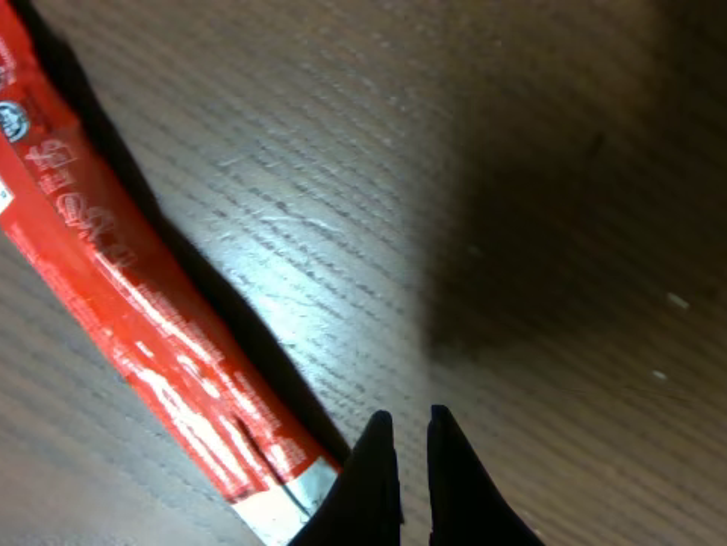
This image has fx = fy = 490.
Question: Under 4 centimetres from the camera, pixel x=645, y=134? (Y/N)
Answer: N

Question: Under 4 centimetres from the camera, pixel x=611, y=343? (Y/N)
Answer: N

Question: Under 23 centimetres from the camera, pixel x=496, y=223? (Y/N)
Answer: Y

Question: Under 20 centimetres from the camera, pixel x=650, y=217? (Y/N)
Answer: Y

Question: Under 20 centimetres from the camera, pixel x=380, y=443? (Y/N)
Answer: Y

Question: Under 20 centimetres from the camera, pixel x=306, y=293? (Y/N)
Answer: Y

